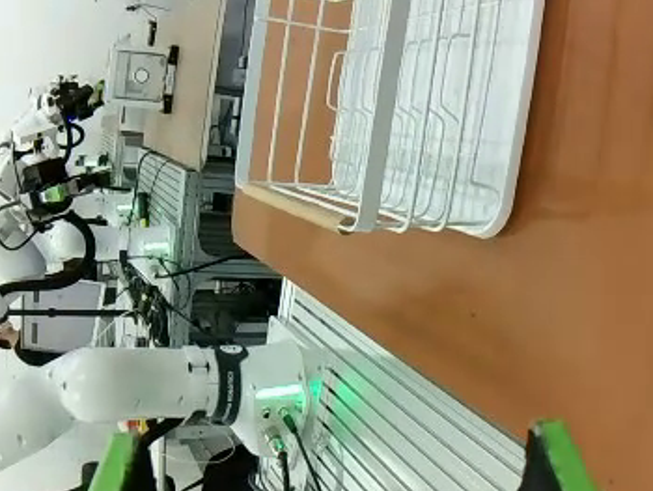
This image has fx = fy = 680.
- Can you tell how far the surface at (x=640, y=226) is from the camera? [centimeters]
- About 41.2 cm
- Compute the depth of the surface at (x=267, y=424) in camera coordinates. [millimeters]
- About 1033 mm
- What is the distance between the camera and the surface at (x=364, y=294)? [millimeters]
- About 748 mm
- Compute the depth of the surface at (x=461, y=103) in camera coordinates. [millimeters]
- About 605 mm
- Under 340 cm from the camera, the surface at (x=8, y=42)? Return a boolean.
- False
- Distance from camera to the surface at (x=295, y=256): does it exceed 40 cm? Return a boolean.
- True
